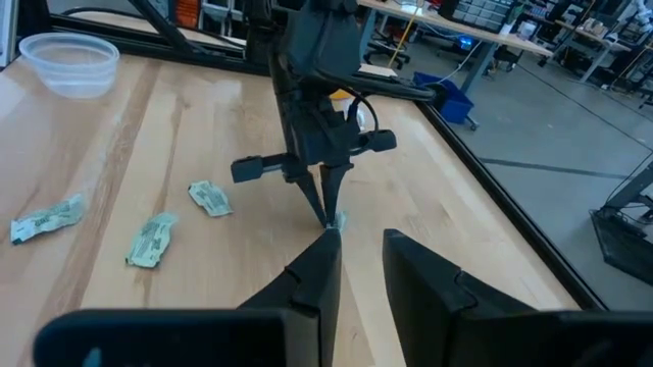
[request] Does aligning the hand with the green-and-white packet near (51, 218) involve moving right?
[reply] nope
[request] How far ahead of your fingertips is the green-and-white packet near (51, 218), counting only the way the gripper faces (centimetres)? Leave out the unit.
[reply] 16.9
